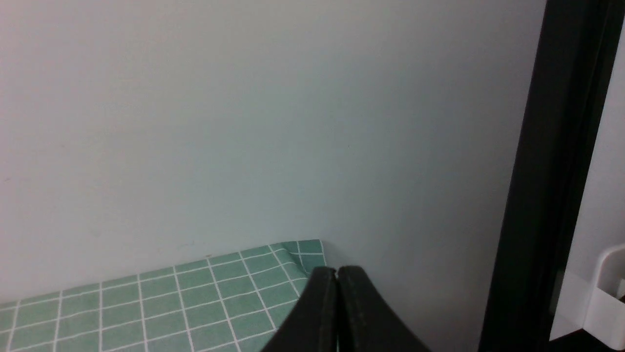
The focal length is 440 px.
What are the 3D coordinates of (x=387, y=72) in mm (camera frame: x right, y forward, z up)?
(94, 636, 160)

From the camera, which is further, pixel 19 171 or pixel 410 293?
pixel 410 293

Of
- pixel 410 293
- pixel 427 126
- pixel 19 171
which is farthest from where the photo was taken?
pixel 410 293

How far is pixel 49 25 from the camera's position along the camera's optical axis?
1.506 feet

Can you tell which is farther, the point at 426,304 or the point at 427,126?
the point at 426,304

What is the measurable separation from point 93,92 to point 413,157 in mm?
458

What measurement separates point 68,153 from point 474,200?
637mm

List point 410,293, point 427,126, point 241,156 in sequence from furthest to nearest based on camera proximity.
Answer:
point 410,293, point 427,126, point 241,156

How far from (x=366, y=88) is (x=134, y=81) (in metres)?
0.31

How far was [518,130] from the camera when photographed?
2.538 ft

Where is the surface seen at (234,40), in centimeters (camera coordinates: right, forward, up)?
(-10.6, 53.7, 17.3)

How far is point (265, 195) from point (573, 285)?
0.40 metres

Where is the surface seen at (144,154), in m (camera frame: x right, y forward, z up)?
(-0.219, 0.549, 0.036)

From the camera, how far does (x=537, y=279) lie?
14.48 inches

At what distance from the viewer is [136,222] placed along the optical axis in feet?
1.90

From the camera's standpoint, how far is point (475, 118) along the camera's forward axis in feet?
2.39

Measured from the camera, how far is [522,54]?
71.7 cm

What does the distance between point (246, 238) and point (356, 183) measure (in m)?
0.19

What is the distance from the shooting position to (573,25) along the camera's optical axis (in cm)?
30.6

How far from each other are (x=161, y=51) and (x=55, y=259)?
0.967ft

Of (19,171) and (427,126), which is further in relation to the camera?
(427,126)

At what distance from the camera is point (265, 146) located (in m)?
0.61

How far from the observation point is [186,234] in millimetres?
612
